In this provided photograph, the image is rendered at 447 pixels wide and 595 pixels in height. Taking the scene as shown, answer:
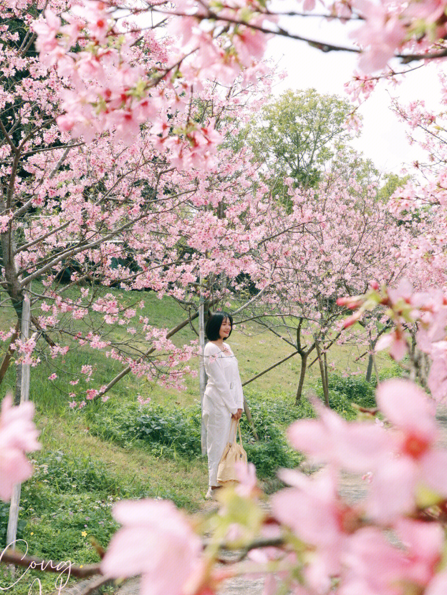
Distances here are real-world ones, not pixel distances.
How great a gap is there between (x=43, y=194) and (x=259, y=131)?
22.8m

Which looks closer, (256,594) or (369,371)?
(256,594)

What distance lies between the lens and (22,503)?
436cm

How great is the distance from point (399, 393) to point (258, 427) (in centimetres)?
722

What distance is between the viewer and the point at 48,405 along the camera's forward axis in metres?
6.91

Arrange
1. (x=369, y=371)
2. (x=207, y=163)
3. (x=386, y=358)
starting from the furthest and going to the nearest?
(x=386, y=358) → (x=369, y=371) → (x=207, y=163)

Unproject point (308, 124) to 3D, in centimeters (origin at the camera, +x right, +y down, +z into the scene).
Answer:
(455, -921, 2676)

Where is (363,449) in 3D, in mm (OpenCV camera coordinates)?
(110, 119, 397)

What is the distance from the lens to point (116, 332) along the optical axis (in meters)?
10.9

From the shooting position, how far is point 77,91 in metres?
1.55

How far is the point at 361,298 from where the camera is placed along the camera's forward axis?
1003mm

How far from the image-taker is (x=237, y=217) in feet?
25.6

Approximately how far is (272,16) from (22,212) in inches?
188

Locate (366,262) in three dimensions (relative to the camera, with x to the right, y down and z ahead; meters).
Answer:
(3.37, -0.82, 11.91)

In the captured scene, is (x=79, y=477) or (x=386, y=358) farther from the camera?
(x=386, y=358)

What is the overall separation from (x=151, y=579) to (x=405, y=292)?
755mm

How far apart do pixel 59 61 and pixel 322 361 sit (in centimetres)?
790

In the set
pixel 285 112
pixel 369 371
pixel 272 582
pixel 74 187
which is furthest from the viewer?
pixel 285 112

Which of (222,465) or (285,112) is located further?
(285,112)

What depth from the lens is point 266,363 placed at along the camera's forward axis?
12887mm

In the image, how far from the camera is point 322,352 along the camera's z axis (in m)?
8.59

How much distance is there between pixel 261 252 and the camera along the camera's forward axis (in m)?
8.65

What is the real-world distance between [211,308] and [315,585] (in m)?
6.59
